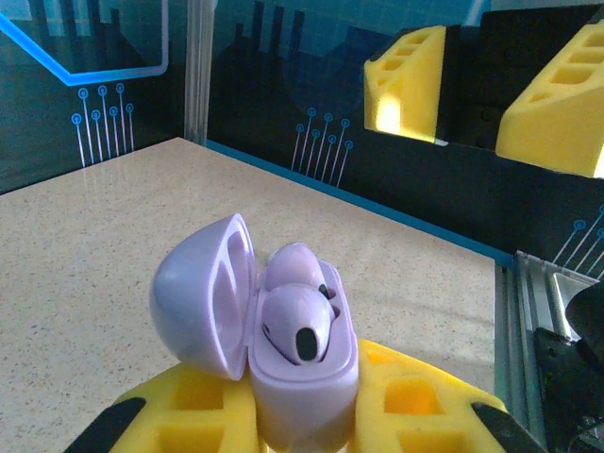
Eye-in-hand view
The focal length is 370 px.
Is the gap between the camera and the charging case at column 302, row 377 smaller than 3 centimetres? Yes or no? no
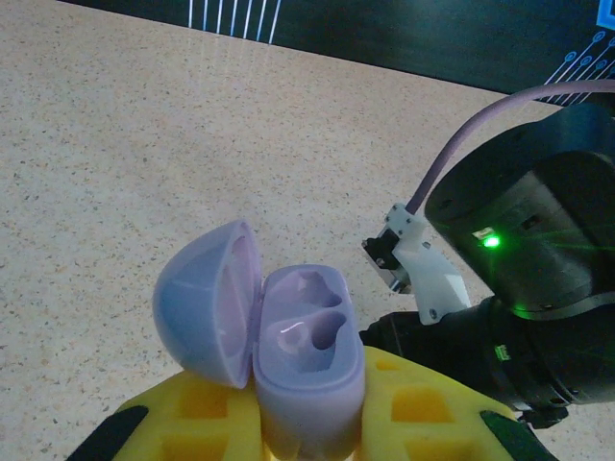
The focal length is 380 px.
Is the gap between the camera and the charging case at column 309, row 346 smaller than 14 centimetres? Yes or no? yes
